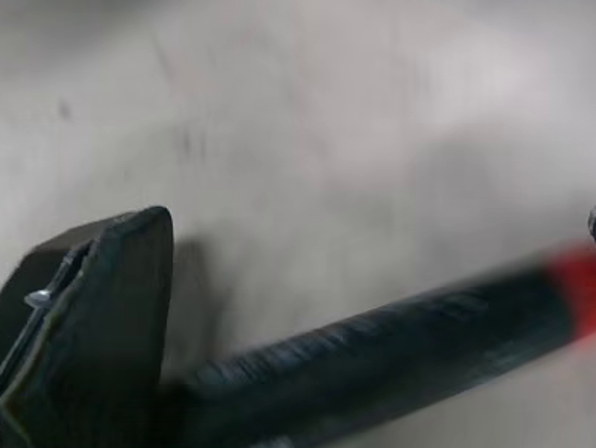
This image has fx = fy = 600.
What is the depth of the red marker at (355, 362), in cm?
9.4
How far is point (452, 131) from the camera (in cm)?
13.0
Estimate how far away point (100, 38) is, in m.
0.123
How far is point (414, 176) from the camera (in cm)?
12.3
